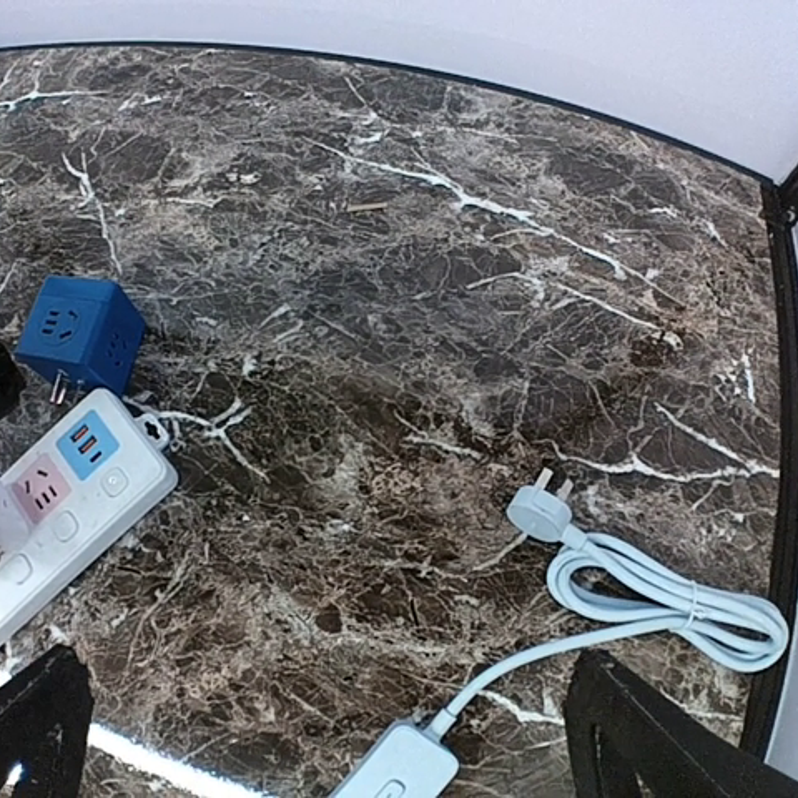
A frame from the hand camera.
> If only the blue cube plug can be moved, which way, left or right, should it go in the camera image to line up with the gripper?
Right
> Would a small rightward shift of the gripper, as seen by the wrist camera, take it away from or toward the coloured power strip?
Away from
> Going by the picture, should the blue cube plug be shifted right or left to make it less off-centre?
Right
